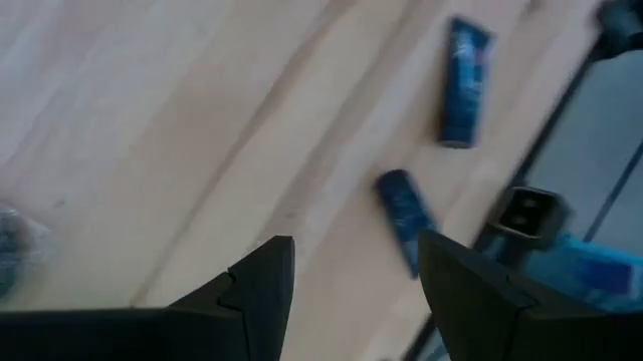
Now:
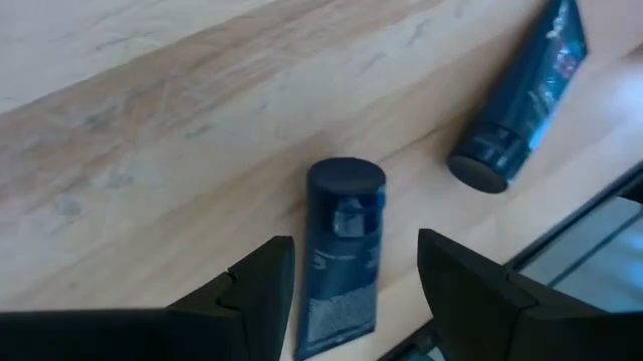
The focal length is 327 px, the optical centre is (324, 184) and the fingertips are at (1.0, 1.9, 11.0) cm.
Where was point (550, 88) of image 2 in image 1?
[471, 80]
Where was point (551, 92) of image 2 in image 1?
[474, 81]
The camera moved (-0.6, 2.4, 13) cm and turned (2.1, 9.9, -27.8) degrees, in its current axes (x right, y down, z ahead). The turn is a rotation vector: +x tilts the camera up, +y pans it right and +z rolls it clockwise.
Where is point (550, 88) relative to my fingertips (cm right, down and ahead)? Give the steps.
Same point in image 1: (471, 80)
Lens distortion: small
Corrected for the turn = (471, 80) rotated by (-2.1, -9.9, 27.8) degrees = (434, 161)
Shift in x = 434 - 550 = -116 px
Pixels from centre = 434 - 324 = 110 px
Depth = (focal length · move right - pixels from centre · move ahead) / shift = (327 · (-0.6) - 110 · 13) / (-116) = (-196.2 - 1430) / (-116) = -1626.2 / (-116) = 14.0 cm
Right of the camera ≈ 9.8 cm
Down from the camera ≈ -4.2 cm
Offset = (right, down, depth) - fingertips = (9.8, -4.2, 14.0) - (1.0, 1.9, 11.0) = (8.8, -6.1, 3.0) cm
Between the fingers? no
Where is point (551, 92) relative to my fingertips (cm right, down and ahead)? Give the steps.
Same point in image 1: (474, 81)
Lens distortion: small
Corrected for the turn = (474, 81) rotated by (-2.1, -9.9, 27.8) degrees = (436, 163)
Shift in x = 436 - 551 = -115 px
Pixels from centre = 436 - 324 = 112 px
Depth = (focal length · move right - pixels from centre · move ahead) / shift = (327 · (-0.6) - 112 · 13) / (-115) = (-196.2 - 1456) / (-115) = -1652.2 / (-115) = 14.4 cm
Right of the camera = (x - centre x) · depth / focal length = (551 - 324) · 14.4 / 327 = 10.0 cm
Down from the camera = (y - centre y) · depth / focal length = (92 - 184) · 14.4 / 327 = -4.1 cm
Offset = (right, down, depth) - fingertips = (10.0, -4.1, 14.4) - (1.0, 1.9, 11.0) = (9.0, -6.0, 3.4) cm
Between the fingers? no
